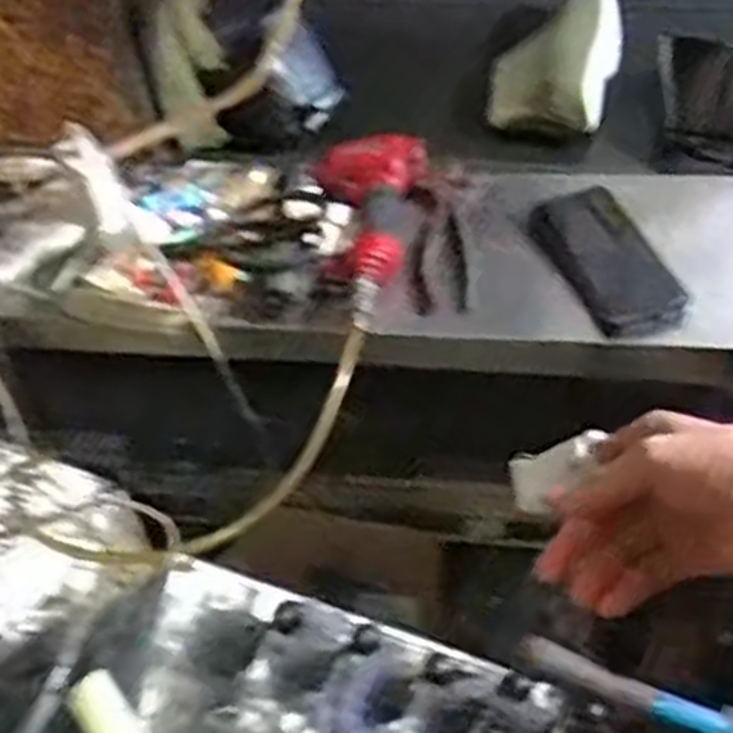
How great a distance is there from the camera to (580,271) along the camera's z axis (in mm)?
946

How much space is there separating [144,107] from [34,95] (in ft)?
0.362

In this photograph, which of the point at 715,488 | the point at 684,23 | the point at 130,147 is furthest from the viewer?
the point at 684,23

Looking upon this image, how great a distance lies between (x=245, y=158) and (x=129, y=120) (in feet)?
0.427

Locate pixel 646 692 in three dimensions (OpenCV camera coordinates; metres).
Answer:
(0.130, 0.150, 0.489)

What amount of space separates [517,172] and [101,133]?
1.430ft

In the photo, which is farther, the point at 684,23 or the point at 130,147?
the point at 684,23

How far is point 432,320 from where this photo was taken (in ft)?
3.044

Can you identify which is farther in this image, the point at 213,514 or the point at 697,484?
the point at 213,514

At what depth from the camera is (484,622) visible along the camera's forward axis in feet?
5.056

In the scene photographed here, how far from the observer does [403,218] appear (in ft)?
3.353

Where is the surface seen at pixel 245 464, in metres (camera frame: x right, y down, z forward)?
(-0.182, 0.146, 1.633)

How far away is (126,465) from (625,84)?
3.044ft

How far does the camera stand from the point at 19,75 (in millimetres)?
1045

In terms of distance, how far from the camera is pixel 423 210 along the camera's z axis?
102.6cm

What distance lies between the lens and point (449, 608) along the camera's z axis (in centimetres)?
153.7

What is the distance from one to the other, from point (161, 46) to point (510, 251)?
41.7 centimetres

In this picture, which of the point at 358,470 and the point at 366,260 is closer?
the point at 366,260

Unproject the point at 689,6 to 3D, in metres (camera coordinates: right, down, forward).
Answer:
(0.409, -0.455, 1.249)

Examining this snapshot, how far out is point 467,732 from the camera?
82.8 centimetres

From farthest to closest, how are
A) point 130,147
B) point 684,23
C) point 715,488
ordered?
point 684,23 > point 130,147 > point 715,488

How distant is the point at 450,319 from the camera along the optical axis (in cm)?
92.8

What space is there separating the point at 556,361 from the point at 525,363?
0.028 meters
